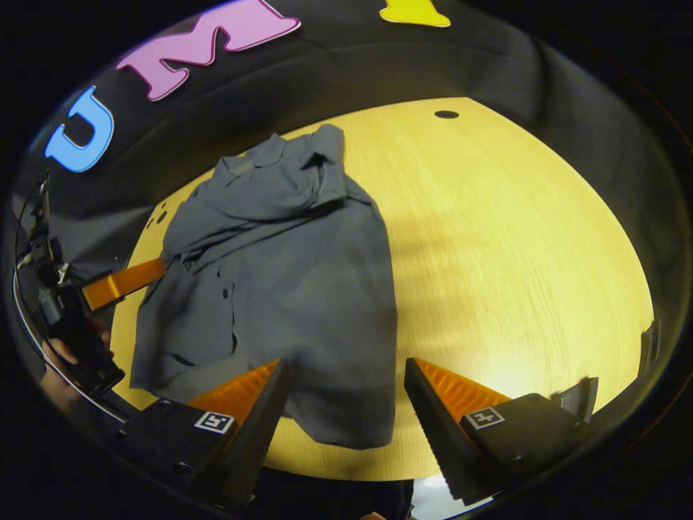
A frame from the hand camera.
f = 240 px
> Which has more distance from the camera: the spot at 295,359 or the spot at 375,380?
the spot at 295,359
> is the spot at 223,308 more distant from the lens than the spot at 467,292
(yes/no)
yes
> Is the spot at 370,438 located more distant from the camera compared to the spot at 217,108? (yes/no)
no
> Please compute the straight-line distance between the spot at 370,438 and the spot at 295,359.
11.2 cm
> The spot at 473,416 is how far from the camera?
6.0 cm
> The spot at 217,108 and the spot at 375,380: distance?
64.5 cm
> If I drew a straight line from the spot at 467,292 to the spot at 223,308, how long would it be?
28.0 cm
